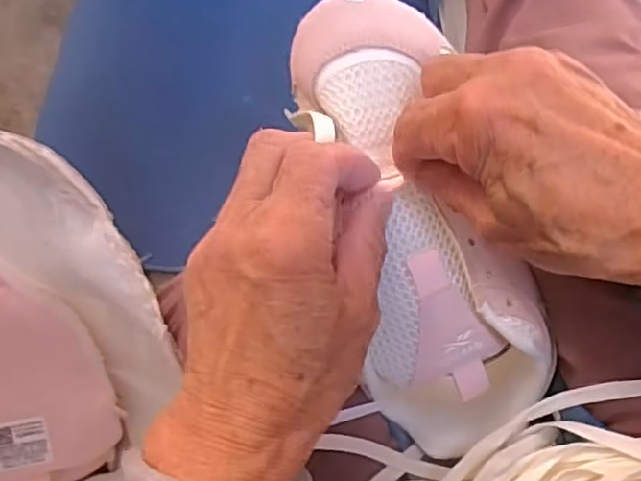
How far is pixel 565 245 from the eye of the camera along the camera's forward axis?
205mm

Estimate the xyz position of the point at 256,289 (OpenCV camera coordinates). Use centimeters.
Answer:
(-2.0, 1.7, 23.0)

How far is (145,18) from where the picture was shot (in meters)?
0.67

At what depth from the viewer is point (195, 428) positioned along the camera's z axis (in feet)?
0.77

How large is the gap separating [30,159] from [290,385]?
11.2cm

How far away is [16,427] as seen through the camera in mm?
317

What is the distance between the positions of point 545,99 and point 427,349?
0.13 m

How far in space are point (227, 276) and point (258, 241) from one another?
0.056ft

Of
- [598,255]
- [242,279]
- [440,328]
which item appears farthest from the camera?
[440,328]

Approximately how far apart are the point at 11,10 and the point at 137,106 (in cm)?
19.0

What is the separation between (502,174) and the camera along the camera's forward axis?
21.1 centimetres

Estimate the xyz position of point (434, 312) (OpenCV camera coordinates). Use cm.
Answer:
(5.2, 3.3, 29.3)

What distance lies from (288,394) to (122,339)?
11.1cm

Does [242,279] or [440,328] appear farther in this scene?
[440,328]

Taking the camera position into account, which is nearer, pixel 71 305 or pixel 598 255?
pixel 598 255

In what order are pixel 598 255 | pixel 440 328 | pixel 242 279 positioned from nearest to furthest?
pixel 598 255
pixel 242 279
pixel 440 328

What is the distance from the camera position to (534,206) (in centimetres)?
20.5

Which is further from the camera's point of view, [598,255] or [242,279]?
[242,279]

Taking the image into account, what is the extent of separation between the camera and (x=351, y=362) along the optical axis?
24.5 cm

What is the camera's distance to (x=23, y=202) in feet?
0.84

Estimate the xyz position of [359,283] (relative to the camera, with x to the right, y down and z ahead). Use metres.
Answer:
(0.016, 0.017, 0.254)

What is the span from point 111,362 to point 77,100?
0.42 m

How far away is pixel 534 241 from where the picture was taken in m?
0.21
